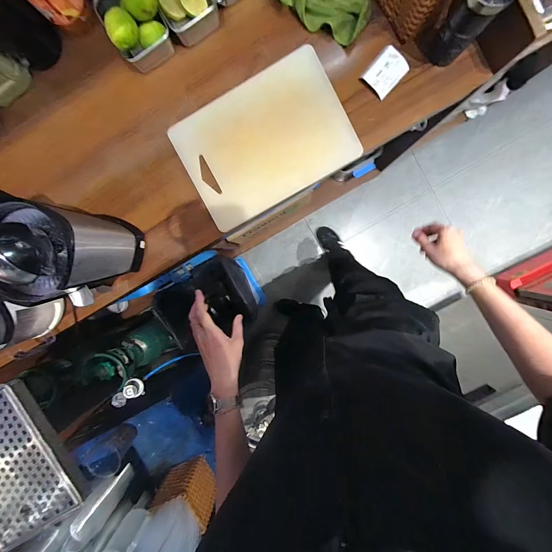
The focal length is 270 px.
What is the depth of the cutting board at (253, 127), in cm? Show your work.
Endpoints: (191, 181), (338, 98)
Physical size: about 36.5 cm
Size in the image = sqrt((338 - 191)^2 + (181 - 98)^2) = 169 px
Depth = focal length * physical size / size in the image = 270 * 36.5 / 169 = 58.3 cm
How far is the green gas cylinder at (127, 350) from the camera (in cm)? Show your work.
Endpoints: (78, 382), (167, 330)
Physical size: about 35.8 cm
Size in the image = sqrt((167 - 78)^2 + (382 - 330)^2) = 103 px
Depth = focal length * physical size / size in the image = 270 * 35.8 / 103 = 93.8 cm
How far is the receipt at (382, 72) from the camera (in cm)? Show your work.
Endpoints: (401, 54), (371, 89)
Physical size: about 9.3 cm
Size in the image = sqrt((401 - 371)^2 + (89 - 54)^2) = 46 px
Depth = focal length * physical size / size in the image = 270 * 9.3 / 46 = 54.6 cm
